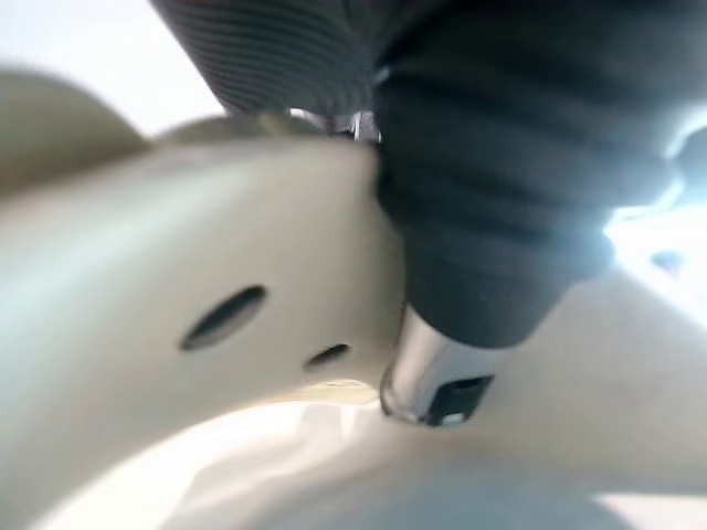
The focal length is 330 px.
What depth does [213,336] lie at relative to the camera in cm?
6.4

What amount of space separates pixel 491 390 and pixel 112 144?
0.273 ft

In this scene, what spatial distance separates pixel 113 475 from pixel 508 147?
3.98 inches

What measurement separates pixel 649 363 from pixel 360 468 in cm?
7.0

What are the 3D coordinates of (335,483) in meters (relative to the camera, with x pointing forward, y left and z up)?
(0.090, 0.008, -0.056)

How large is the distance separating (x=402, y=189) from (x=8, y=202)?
5.2 centimetres

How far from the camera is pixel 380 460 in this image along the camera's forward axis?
0.289 feet

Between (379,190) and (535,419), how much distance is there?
0.061 metres

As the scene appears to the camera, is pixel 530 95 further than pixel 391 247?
No

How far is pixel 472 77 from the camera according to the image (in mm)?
37

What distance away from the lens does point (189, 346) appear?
0.210 feet

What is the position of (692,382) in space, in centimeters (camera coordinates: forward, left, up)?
(6.3, -6.1, -2.0)

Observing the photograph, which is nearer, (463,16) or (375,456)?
(463,16)

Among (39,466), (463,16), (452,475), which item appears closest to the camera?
(463,16)

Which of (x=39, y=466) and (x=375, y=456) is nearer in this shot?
(x=39, y=466)

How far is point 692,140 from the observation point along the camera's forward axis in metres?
0.112

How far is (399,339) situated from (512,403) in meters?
0.030

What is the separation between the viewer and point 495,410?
7.7cm

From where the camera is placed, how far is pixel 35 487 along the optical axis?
6.2 cm

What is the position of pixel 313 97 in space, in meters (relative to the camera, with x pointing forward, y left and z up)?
(0.081, 0.013, 0.043)

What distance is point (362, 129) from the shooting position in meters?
0.075

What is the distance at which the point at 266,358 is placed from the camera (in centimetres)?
7.3

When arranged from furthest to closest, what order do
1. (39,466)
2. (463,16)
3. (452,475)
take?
1. (452,475)
2. (39,466)
3. (463,16)
